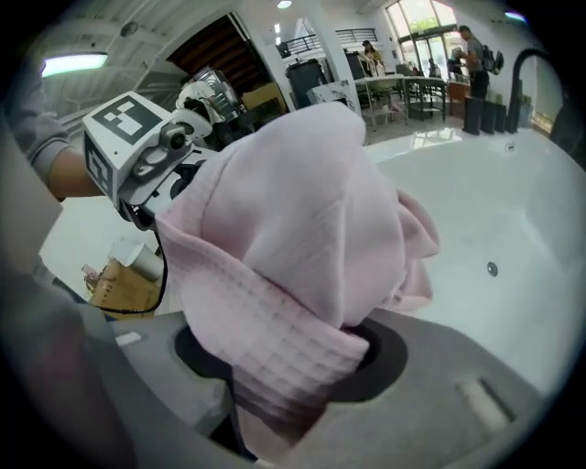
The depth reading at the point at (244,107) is 1.60 m.
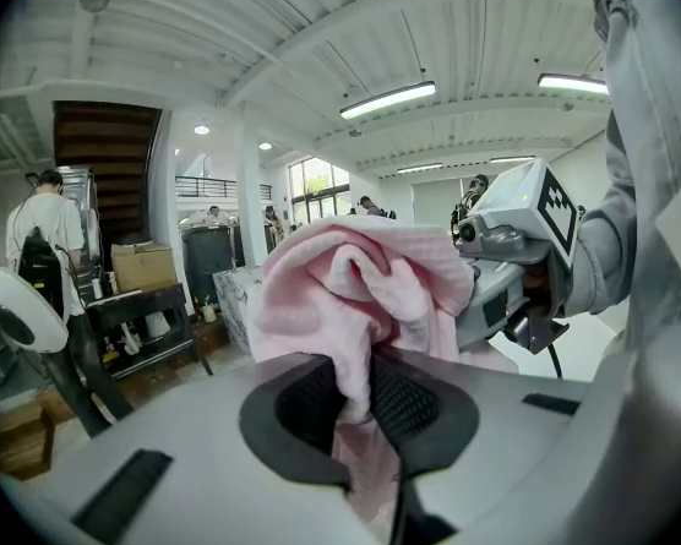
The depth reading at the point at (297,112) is 2.09 m.
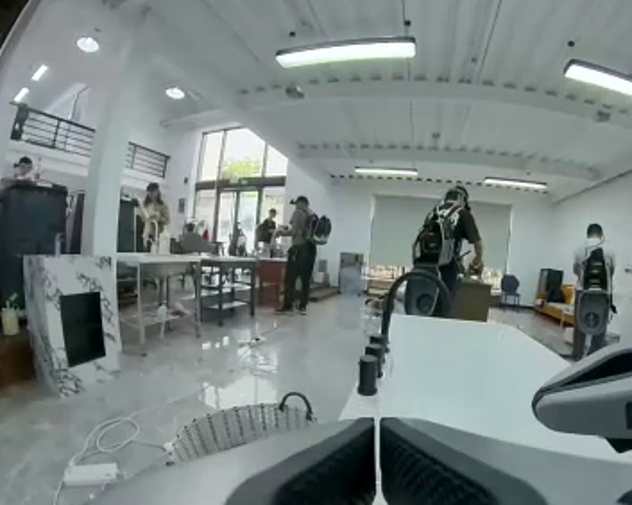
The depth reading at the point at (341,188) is 5.27 m.
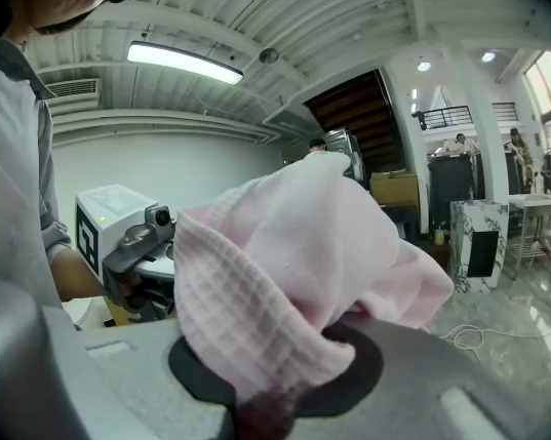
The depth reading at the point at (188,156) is 2.30 m.
